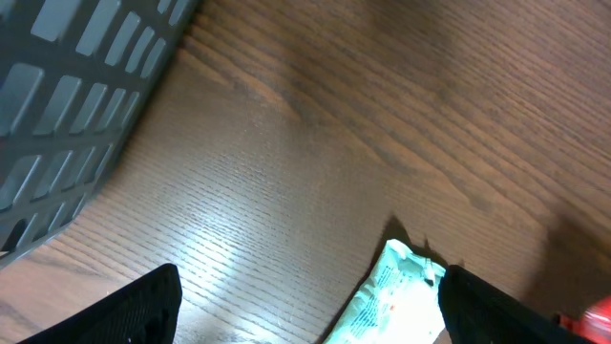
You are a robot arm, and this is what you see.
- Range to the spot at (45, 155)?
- 5.2 inches
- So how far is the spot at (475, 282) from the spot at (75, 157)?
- 7.3 inches
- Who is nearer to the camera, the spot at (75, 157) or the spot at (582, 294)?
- the spot at (75, 157)
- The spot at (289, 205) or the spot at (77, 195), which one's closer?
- the spot at (77, 195)
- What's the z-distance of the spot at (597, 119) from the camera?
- 10.6 inches
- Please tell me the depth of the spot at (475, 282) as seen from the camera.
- 3.1 inches
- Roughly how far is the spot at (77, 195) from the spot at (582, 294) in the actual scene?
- 16.5 inches
